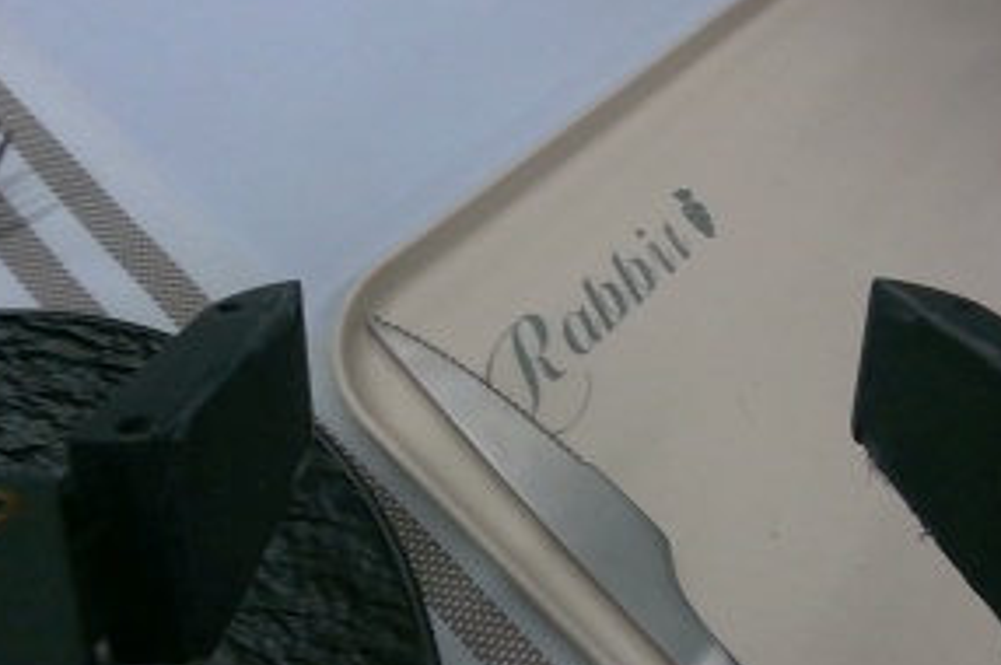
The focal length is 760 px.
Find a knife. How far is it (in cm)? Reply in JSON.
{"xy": [603, 530], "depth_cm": 18.9}
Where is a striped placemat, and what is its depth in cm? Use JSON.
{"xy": [89, 243], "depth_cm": 22.4}
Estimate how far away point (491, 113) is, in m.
0.27
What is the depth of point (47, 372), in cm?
18.1
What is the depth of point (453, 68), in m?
0.28
